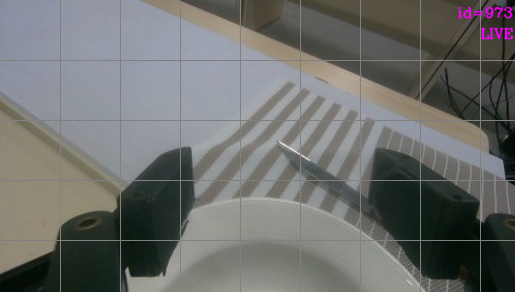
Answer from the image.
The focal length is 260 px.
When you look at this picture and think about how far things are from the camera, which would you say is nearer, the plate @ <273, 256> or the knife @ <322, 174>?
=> the plate
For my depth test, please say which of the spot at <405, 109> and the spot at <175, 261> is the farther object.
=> the spot at <405, 109>
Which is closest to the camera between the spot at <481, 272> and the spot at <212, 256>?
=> the spot at <481, 272>
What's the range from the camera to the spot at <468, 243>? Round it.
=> ~0.06m
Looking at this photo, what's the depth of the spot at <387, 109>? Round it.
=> ~0.39m
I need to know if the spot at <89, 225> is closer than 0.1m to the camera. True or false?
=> true
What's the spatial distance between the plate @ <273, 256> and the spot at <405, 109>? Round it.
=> ~0.33m
